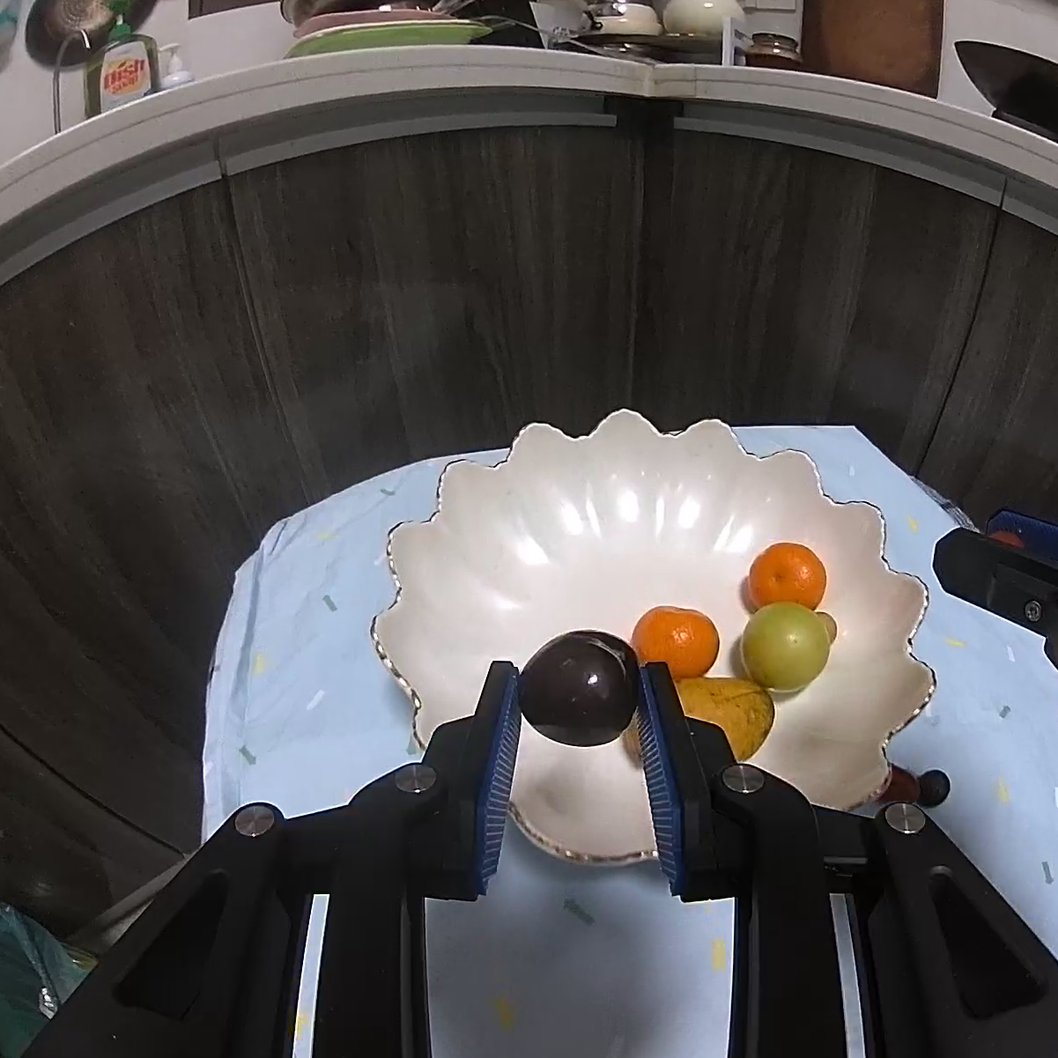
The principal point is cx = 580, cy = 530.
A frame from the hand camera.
What is the position of the yellow pear in mm, measured from the camera along the axes x right, y down, z forward?
Answer: (71, 79, 235)
